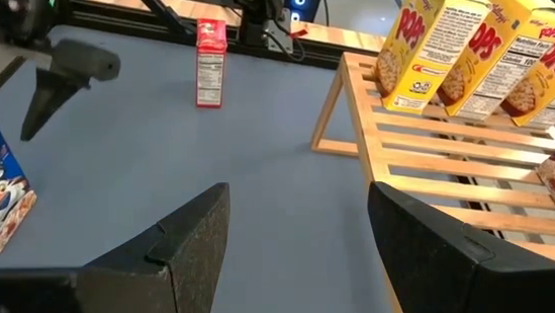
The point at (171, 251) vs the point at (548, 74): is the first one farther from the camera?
no
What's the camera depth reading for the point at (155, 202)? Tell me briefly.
In camera coordinates, the point at (155, 202) has a depth of 42.2 cm.
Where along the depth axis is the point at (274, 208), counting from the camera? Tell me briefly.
The range from the camera to the point at (274, 208) is 45.3 cm.
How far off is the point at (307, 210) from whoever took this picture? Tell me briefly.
From where the picture was taken, the point at (307, 210) is about 46.2 cm away.
